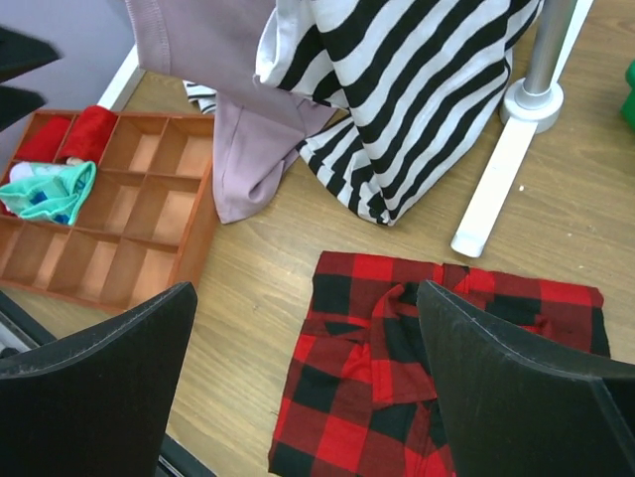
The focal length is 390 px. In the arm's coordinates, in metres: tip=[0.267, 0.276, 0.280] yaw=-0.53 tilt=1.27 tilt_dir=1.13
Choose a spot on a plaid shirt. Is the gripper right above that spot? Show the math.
Plaid shirt: pixel (360, 414)
Going straight down, the gripper lands at: (382, 354)
Gap right in the image ~ -0.025 m
Gap up in the image ~ -0.051 m
Image right, in the arm's axes = (cos(yaw), sin(yaw)) = (cos(-0.53), sin(-0.53)) = (0.863, -0.506)
Image up, in the arm's axes = (-sin(yaw), cos(yaw)) = (0.506, 0.863)
Move = gap right * image right + gap up * image up = -0.025 * (0.863, -0.506) + (-0.051) * (0.506, 0.863) = (-0.047, -0.031) m
New position = tip + move = (0.267, 0.276) + (-0.047, -0.031) = (0.220, 0.245) m
Length of the move = sqrt((-0.047)**2 + (-0.031)**2) = 0.056 m
Lined up (within 0.02 m)? 0.056 >= 0.02, so no
